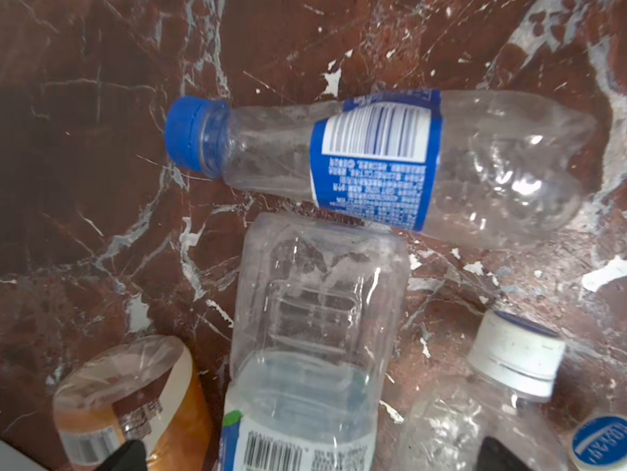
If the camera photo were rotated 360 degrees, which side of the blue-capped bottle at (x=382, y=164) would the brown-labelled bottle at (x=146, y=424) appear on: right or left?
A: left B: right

A

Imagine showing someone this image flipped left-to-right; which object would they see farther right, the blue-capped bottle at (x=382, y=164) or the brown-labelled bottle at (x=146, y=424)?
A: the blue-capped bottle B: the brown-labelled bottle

B

